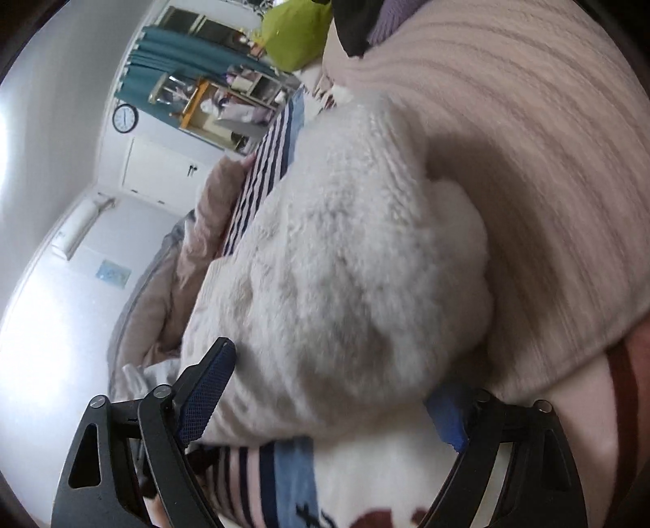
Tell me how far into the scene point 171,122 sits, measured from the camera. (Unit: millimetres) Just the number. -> 2175
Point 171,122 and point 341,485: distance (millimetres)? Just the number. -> 3362
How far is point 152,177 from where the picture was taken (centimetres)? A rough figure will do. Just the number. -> 278
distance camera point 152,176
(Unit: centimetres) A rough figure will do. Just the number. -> 277
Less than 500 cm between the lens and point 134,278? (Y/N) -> Y
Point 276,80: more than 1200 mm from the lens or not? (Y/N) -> Y
